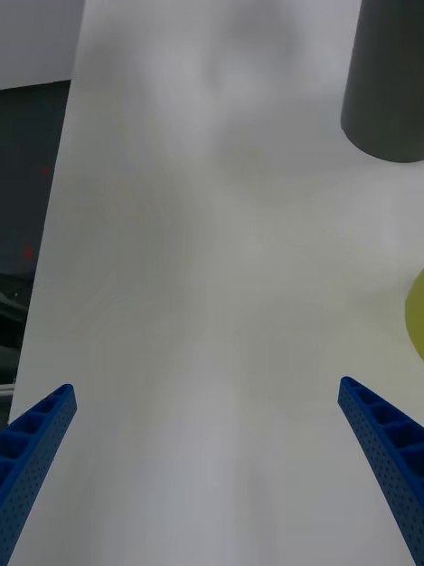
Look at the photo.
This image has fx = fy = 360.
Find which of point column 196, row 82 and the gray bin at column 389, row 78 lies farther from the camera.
point column 196, row 82
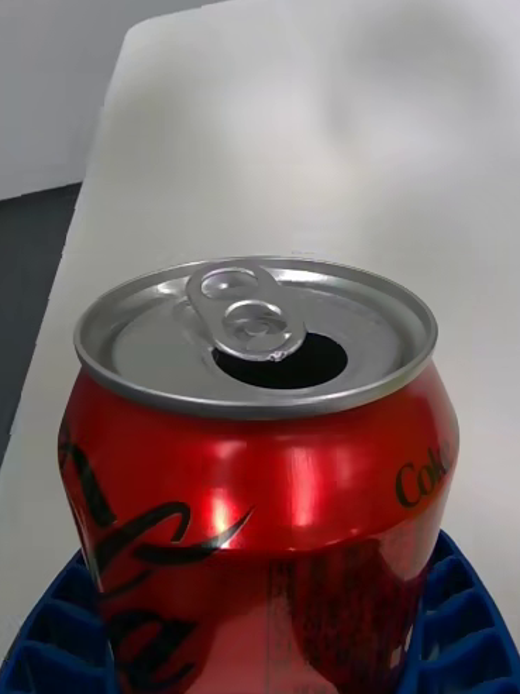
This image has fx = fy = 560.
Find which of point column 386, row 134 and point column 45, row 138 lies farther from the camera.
point column 45, row 138
